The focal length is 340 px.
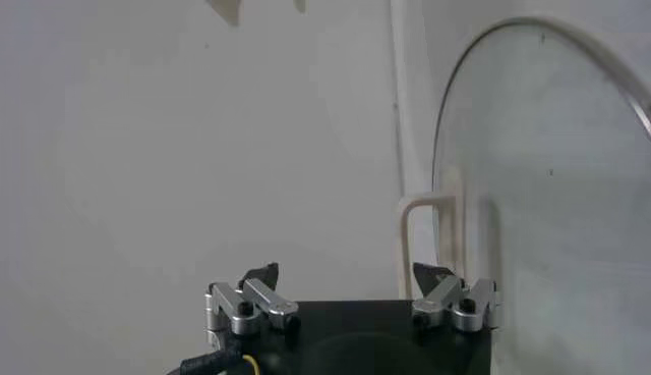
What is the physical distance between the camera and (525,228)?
0.673ft

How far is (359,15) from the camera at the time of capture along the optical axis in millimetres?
562

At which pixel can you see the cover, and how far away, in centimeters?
(549, 182), 17.8 centimeters

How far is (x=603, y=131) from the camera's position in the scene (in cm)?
14.0

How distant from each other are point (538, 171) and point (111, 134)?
656 mm

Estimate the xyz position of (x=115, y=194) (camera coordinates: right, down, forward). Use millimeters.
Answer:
(-388, 6, 603)

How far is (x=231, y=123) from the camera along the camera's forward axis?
58.4cm

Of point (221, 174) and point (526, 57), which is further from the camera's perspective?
point (221, 174)

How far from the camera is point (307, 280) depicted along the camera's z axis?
604 millimetres

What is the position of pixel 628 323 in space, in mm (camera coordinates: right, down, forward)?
(124, 55, 137)

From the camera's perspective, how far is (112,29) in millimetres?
575

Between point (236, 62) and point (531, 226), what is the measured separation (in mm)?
527

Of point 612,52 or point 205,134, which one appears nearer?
point 612,52

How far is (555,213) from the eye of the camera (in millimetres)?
175

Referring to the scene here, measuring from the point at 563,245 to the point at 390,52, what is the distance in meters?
0.467

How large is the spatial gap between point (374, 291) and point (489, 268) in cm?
36.4

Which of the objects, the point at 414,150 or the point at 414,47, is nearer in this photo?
the point at 414,47

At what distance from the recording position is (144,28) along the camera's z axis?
0.573m
